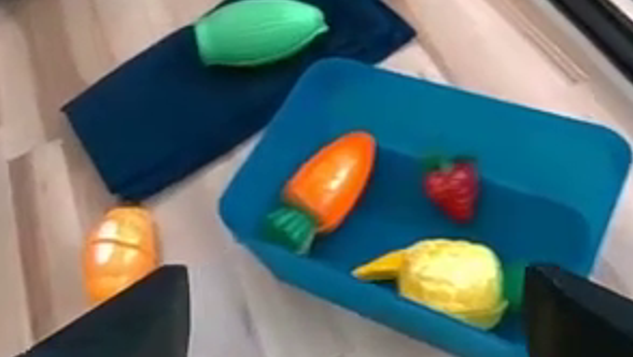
Which is nearest the camera out of the spot at pixel (554, 170) and the spot at pixel (82, 241)? Use a full sentence.
Comparing the spot at pixel (554, 170) with the spot at pixel (82, 241), the nearer to the camera is the spot at pixel (554, 170).

Which is nearest the camera out of the spot at pixel (625, 130) and the spot at pixel (412, 5)? Use a full sentence.
Comparing the spot at pixel (625, 130) with the spot at pixel (412, 5), the nearer to the camera is the spot at pixel (625, 130).

Which is nearest the camera out of the spot at pixel (158, 312) and the spot at pixel (201, 334)? Use a full sentence.
Comparing the spot at pixel (158, 312) with the spot at pixel (201, 334), the nearer to the camera is the spot at pixel (158, 312).

Along the viewing direction, how far away is the spot at pixel (214, 203)? No need to be exact. Use a full sentence.
The scene depth at the spot at pixel (214, 203) is 46 centimetres.

Find the real distance, not the image one, between the spot at pixel (158, 312) and the spot at pixel (201, 334). No need to be exact. Use a full sentence.
The spot at pixel (201, 334) lies at a distance from the spot at pixel (158, 312) of about 33 centimetres.

